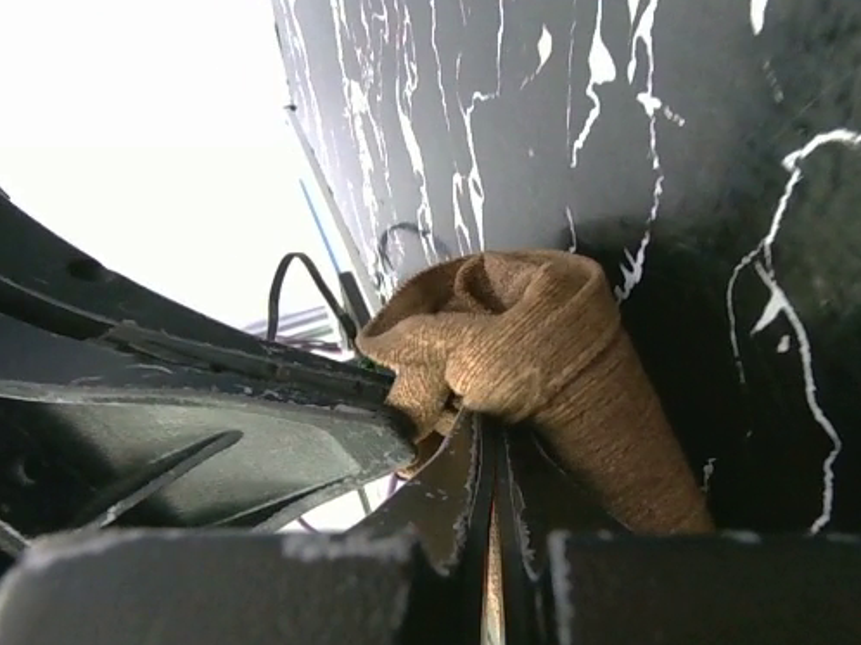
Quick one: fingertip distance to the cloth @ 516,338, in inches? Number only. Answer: 1.6
